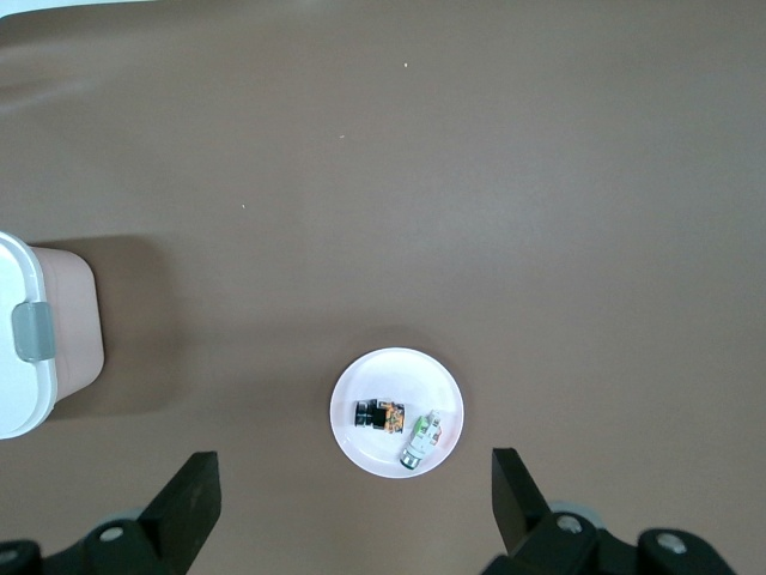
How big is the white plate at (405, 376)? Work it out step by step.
Real span ≈ 18.3 cm
Edges: (330, 412), (462, 412)
Span in the image = 462 - 330 = 132 px
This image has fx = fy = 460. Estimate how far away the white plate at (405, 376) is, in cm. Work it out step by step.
Depth = focal length × real span / span in the image = 460 × 18.3 / 132 = 63.8 cm
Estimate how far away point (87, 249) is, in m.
0.660
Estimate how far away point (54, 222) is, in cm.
66.0
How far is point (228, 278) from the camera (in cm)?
65.6
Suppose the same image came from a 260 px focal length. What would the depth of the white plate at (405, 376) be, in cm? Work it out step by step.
Depth = focal length × real span / span in the image = 260 × 18.3 / 132 = 36.0 cm
